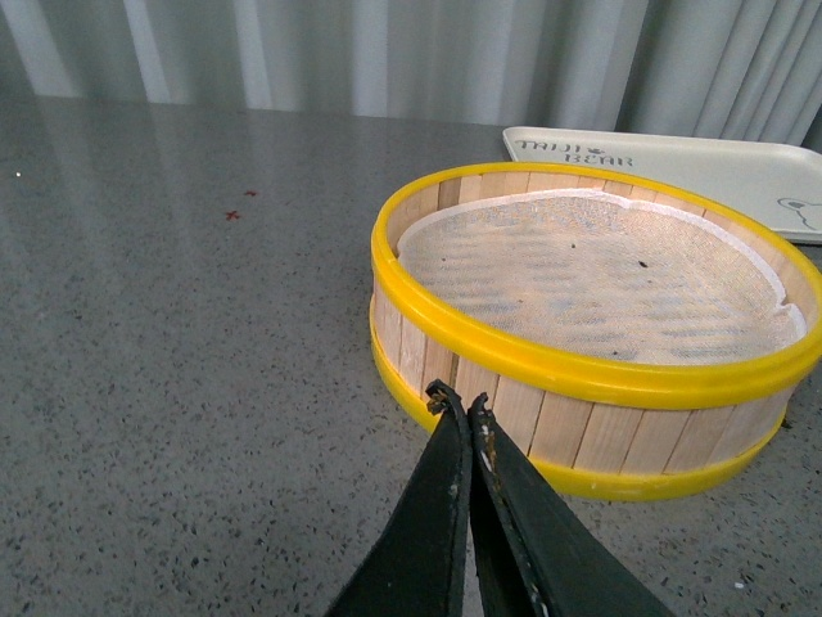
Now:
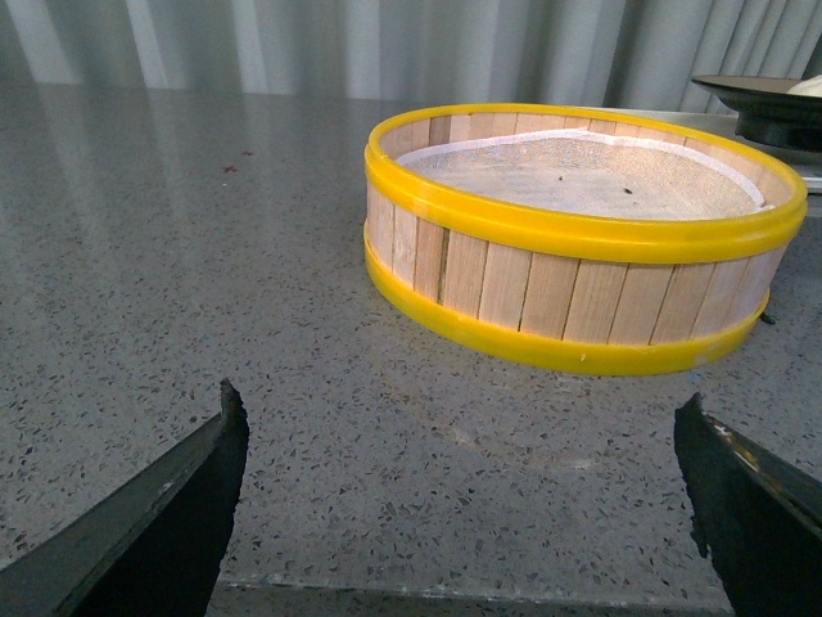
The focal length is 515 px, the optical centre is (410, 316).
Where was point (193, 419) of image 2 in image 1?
[194, 562]
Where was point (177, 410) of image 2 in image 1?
[179, 549]
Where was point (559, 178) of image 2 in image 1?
[572, 245]
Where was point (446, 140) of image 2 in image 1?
[455, 202]
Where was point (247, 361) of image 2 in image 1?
[250, 482]
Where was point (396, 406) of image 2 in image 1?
hidden
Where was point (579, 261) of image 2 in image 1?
[594, 403]
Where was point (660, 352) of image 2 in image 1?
[674, 481]
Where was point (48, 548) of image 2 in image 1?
on the gripper
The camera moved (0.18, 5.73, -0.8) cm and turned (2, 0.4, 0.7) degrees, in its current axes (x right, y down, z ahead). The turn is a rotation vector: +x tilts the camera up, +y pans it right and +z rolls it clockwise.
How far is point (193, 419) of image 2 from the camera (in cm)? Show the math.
In image 1: (194, 562)
Lens distortion: small
With the camera's turn undone = (194, 562) rotated by (-2, -0.4, -0.7) degrees = (189, 588)
Shift in y = 588 - 419 = 169 px
Pixels from centre = 588 - 316 = 272 px
Depth = (focal length · move down - pixels from centre · move ahead) / shift = (515 · 5.73 - 272 · (-0.8)) / 169 = (2950.95 - (-217.6)) / 169 = 3168.55 / 169 = 18.7 cm
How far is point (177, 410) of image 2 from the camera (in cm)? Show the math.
In image 1: (179, 549)
Lens distortion: small
With the camera's turn undone = (179, 549) rotated by (-2, -0.4, -0.7) degrees = (174, 575)
Shift in y = 575 - 410 = 165 px
Pixels from centre = 575 - 316 = 259 px
Depth = (focal length · move down - pixels from centre · move ahead) / shift = (515 · 5.73 - 259 · (-0.8)) / 165 = (2950.95 - (-207.2)) / 165 = 3158.15 / 165 = 19.1 cm
